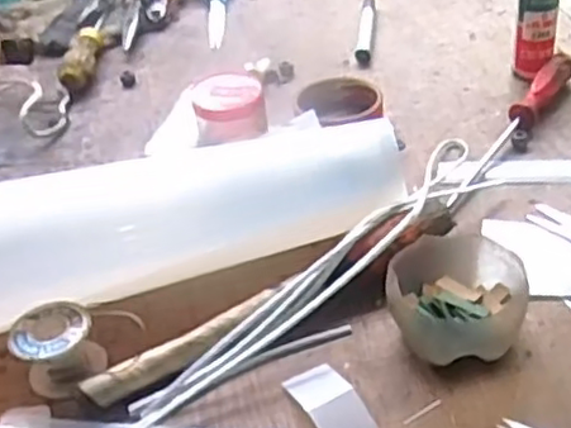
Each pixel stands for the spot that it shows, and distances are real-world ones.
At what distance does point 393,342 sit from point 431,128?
0.276 metres

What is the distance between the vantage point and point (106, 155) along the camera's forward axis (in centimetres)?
78.6

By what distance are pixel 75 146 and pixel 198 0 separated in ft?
1.024

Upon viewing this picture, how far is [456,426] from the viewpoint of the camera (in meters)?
0.481

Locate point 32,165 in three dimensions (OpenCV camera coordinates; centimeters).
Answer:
(-22.5, -4.2, 78.0)

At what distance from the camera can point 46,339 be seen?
538 mm

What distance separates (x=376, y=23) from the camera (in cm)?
93.1

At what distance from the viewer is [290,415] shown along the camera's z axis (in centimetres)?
50.7

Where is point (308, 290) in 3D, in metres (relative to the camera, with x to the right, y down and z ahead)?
(0.018, 0.054, 0.558)

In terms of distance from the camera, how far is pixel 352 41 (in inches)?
35.89

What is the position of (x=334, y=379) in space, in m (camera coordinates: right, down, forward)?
(0.033, 0.108, 0.515)

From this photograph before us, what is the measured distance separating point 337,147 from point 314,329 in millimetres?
168

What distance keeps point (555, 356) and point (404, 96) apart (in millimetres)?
368

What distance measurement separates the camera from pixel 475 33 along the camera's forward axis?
2.928 ft

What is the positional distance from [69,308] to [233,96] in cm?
22.0

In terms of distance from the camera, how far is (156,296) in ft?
2.007

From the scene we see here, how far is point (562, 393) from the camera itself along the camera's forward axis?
488 millimetres
